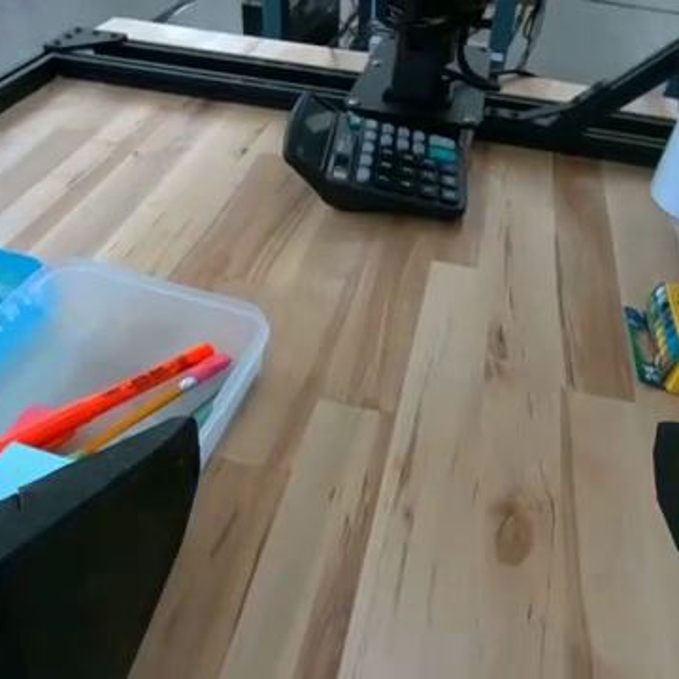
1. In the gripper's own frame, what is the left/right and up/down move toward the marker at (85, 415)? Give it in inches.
6.1 inches to the left, then 3.0 inches down
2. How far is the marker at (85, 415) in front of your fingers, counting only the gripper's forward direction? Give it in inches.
about 6.6 inches
